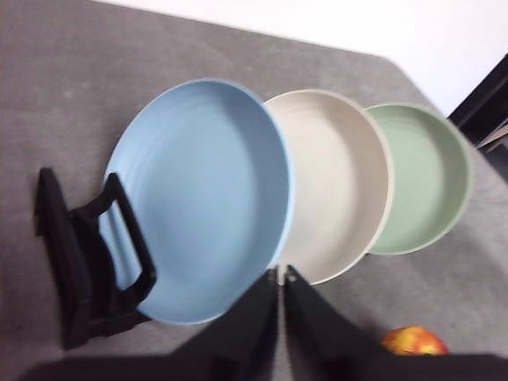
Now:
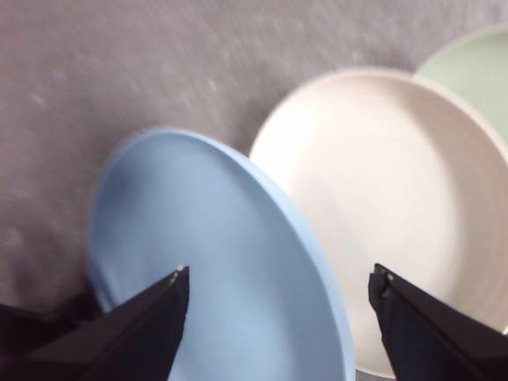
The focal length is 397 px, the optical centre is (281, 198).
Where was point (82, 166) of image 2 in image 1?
[94, 139]
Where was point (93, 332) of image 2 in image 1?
on the gripper
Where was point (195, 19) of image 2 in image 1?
[187, 78]
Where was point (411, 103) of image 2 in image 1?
[333, 111]
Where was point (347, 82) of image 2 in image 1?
[297, 98]
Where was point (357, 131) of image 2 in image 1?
[300, 131]
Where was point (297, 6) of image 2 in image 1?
[259, 90]
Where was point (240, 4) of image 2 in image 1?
[220, 79]
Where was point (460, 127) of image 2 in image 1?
[359, 121]
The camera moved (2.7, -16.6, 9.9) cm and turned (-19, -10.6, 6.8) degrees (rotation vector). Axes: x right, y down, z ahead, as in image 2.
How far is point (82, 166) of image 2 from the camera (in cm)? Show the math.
Same point in image 1: (94, 139)
Lens distortion: small
With the camera's turn undone = (94, 139) rotated by (19, 10.6, -6.8) degrees = (151, 22)
Parallax in y = 22 − 166 = -144 px
Pixels from centre = 22 − 198 = -176 px
Depth = (focal length × move down − pixels from centre × move ahead) ÷ parallax = (397 × (-16.6) − (-176) × 9.9) ÷ (-144) = (-6590.2 − (-1742.4)) ÷ (-144) = -4847.8 ÷ (-144) = 33.7 cm
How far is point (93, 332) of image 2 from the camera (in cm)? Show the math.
Same point in image 1: it moves with the camera, so can't triangulate
Estimated depth ≈ 8.9 cm
